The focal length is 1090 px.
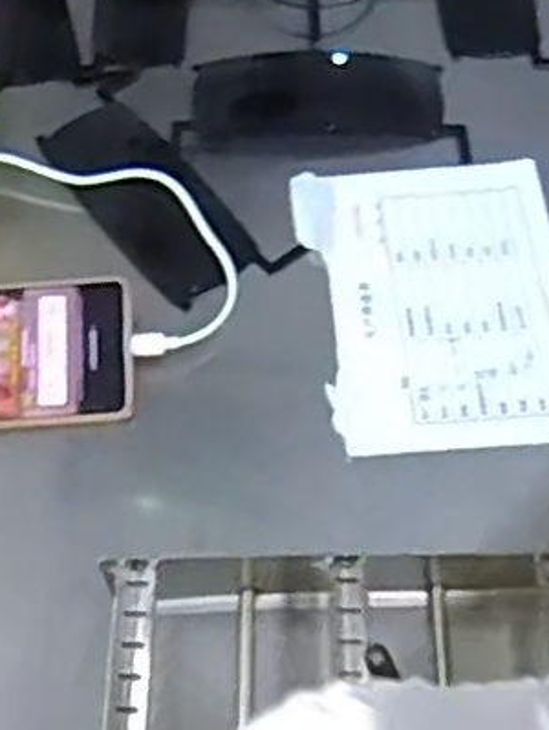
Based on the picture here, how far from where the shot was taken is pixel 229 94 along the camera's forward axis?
29.41 inches

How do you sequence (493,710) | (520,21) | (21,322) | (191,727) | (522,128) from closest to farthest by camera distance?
(493,710) → (191,727) → (21,322) → (522,128) → (520,21)

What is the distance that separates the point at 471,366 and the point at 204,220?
164 mm

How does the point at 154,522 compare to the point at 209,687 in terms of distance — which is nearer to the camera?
the point at 209,687

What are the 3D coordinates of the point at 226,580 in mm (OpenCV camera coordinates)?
(-22, 99, 521)

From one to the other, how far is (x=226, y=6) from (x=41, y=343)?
11.36 inches

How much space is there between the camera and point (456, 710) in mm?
260

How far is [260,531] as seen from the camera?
1.065 meters

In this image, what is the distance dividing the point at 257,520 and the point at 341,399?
0.523 meters

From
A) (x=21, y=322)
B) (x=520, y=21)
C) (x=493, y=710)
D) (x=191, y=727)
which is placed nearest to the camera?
(x=493, y=710)

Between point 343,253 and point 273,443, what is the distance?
0.483 m

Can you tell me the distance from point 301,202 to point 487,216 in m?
0.105

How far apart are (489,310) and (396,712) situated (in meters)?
0.355

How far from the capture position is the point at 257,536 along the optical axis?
1.068 m

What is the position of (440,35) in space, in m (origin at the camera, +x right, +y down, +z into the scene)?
(0.105, -0.208, 0.674)

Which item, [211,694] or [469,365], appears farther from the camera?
[469,365]

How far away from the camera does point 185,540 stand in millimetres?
1059

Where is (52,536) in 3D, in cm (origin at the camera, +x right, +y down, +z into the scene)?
(-20.1, 15.4, 101.0)

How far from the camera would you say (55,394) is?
55.8cm

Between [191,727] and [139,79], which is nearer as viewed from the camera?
[191,727]

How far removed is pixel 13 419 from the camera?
55.3cm

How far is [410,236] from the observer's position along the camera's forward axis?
1.988ft

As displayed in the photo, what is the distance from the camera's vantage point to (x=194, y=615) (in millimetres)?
509
